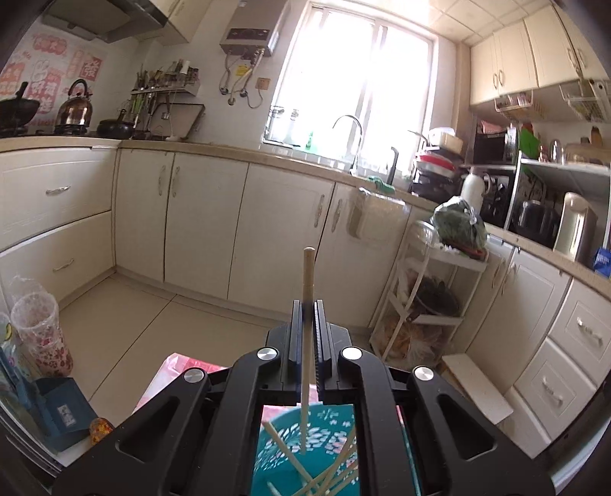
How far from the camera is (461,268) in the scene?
1.01 metres

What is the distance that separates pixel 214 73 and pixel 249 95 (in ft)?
1.10

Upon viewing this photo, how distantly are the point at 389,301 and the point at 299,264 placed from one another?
453mm

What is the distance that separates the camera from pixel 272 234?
101.7cm

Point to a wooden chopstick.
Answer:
[306,343]

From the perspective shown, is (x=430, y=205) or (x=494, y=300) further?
(x=430, y=205)

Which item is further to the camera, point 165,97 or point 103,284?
point 165,97

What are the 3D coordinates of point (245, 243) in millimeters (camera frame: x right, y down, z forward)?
(-259, -21, 1029)

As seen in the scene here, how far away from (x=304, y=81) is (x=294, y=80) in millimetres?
66

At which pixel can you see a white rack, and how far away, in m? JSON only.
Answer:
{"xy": [423, 298], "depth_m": 0.940}

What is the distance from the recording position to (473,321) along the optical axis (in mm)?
836

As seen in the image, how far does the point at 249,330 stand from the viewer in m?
1.06

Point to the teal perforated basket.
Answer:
(306, 450)

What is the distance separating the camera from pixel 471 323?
84.4 centimetres

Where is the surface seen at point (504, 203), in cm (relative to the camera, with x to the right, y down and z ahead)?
(106.3, -23.8, 89.5)

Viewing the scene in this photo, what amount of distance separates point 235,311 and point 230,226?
1.493 feet

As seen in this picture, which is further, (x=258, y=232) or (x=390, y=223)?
(x=258, y=232)

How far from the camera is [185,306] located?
1.07 metres

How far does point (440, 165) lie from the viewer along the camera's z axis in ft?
3.67

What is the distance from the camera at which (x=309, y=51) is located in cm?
125.7
